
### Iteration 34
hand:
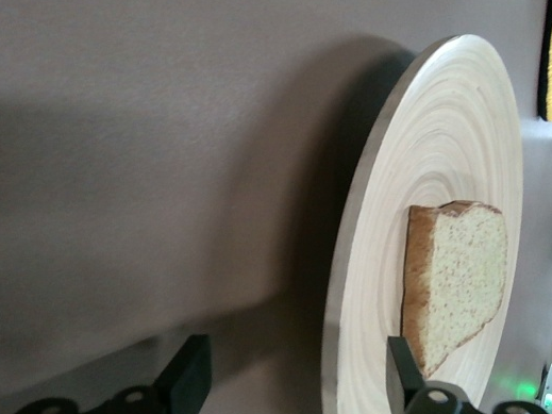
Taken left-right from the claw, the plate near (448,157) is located 10.2 cm right.
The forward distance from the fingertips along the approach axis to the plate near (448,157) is 14.9 cm.
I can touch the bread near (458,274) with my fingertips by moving 11.1 cm right, 0.4 cm up and 14.4 cm forward.

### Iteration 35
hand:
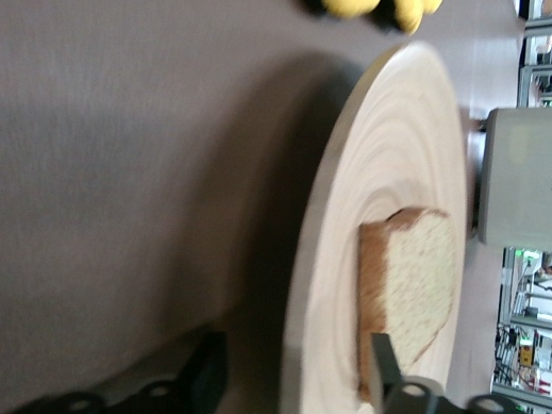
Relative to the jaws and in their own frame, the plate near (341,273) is 2.1 cm right, 2.2 cm up and 7.1 cm forward.
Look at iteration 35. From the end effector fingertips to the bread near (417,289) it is 15.0 cm.
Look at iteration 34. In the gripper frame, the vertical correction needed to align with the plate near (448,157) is 9.1 cm up.
